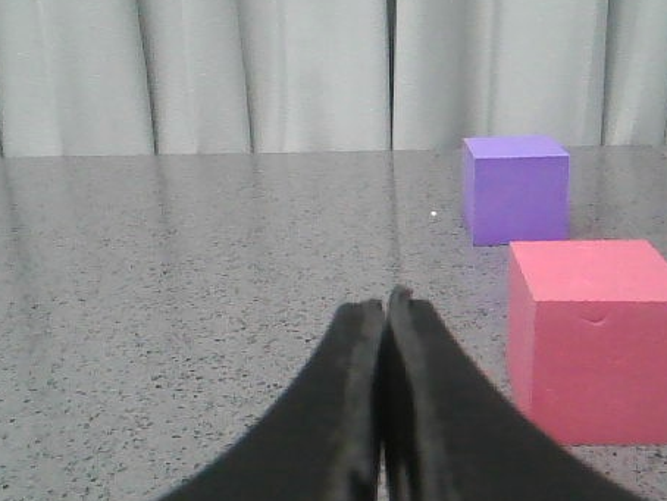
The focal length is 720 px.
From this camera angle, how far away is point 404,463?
0.303 ft

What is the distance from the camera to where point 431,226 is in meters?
0.510

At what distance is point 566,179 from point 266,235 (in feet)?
0.684

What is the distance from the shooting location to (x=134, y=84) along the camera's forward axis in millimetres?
709

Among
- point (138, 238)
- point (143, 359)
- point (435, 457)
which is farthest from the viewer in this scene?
point (138, 238)

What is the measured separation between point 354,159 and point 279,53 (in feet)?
0.426

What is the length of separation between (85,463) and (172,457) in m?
0.032

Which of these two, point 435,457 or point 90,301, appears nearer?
point 435,457

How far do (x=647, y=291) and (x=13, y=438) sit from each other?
255mm

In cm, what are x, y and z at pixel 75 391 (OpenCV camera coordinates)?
(-11.4, 6.2, 34.0)

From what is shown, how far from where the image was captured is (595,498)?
2.60 inches

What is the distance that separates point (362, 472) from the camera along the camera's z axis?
0.254 ft

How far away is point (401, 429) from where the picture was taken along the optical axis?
0.310 ft

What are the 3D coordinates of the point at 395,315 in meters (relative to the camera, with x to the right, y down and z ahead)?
(0.010, 0.010, 0.112)

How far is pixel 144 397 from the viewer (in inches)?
13.04

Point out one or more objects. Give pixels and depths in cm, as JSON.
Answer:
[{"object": "purple cube", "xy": [516, 187], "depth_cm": 45.5}, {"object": "pink cube", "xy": [600, 337], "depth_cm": 26.2}]

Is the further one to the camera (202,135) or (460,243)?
(202,135)

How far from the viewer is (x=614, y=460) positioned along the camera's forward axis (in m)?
0.268
